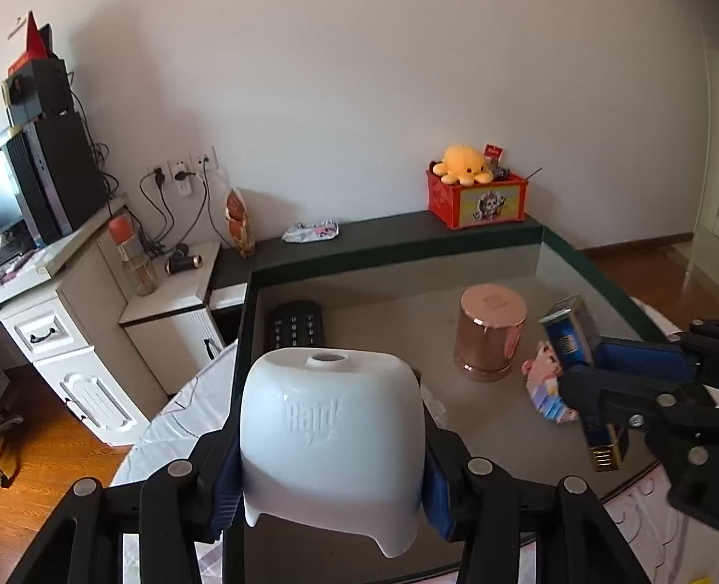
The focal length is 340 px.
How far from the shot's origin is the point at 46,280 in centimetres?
54.1

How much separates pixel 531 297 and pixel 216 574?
32.6 centimetres

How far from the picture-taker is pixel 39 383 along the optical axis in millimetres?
1155

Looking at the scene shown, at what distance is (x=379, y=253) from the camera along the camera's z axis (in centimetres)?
27.9

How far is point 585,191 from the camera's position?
140.6 cm

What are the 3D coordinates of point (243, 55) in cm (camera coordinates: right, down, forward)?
(-34.6, -77.3, 84.5)

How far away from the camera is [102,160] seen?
0.875 metres

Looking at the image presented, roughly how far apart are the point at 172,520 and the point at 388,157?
4.050 ft

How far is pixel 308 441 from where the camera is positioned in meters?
0.070

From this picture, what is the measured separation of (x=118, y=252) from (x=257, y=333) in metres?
0.939

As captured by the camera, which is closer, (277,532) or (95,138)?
(277,532)

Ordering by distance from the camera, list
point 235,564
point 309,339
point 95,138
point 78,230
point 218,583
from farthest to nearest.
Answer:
1. point 95,138
2. point 78,230
3. point 309,339
4. point 218,583
5. point 235,564

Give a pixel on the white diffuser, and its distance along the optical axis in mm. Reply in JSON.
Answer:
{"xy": [332, 437], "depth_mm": 70}

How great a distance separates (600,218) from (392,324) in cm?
189.1

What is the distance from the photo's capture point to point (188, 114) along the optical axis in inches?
35.40

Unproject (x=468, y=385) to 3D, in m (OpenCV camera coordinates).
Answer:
(0.077, 0.063, 0.220)

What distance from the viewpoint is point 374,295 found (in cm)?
29.7

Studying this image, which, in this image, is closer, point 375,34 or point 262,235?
point 375,34

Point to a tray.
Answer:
(239, 382)
